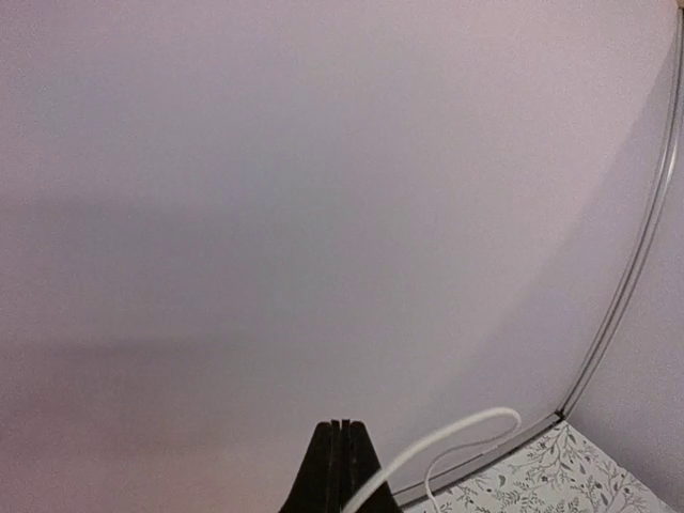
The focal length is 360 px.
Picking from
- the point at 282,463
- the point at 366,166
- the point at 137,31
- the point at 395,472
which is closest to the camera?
the point at 137,31

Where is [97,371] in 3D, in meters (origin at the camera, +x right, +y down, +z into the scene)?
(-0.161, 0.080, 0.199)

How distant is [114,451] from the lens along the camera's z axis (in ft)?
0.740

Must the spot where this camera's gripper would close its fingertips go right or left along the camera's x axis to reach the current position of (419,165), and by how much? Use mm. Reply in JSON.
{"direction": "right", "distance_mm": 58}

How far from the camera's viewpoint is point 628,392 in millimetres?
562

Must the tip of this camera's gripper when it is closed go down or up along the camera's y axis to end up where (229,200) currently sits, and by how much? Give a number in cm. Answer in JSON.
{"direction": "up", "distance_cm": 8.1}

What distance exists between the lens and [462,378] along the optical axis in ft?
1.299

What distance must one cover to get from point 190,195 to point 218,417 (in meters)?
0.177

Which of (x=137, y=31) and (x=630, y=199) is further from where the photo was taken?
(x=630, y=199)

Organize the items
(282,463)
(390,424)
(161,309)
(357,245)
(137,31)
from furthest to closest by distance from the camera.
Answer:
(390,424) → (282,463) → (357,245) → (161,309) → (137,31)

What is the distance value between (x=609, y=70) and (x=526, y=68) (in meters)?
0.192

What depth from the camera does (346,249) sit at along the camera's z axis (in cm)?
25.2

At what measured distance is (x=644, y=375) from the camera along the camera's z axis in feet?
1.760

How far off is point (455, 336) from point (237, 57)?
12.40 inches

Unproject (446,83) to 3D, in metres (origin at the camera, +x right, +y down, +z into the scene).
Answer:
(0.077, -0.120, 0.235)

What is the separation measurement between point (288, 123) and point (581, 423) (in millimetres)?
880

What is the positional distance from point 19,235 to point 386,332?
27.8 centimetres

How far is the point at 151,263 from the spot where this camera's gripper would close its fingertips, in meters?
0.155

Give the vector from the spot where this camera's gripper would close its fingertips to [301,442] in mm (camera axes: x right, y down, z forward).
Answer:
(-35, 130, 220)

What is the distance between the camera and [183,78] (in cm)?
16.4

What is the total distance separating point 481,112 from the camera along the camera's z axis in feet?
0.851

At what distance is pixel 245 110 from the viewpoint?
18.6cm

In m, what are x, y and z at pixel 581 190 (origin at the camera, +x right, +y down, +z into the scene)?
(0.298, -0.074, 0.374)

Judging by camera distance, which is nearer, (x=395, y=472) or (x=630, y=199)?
(x=395, y=472)

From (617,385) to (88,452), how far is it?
2.938 feet

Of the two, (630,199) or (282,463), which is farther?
(630,199)

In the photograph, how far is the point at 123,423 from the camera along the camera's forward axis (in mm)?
221
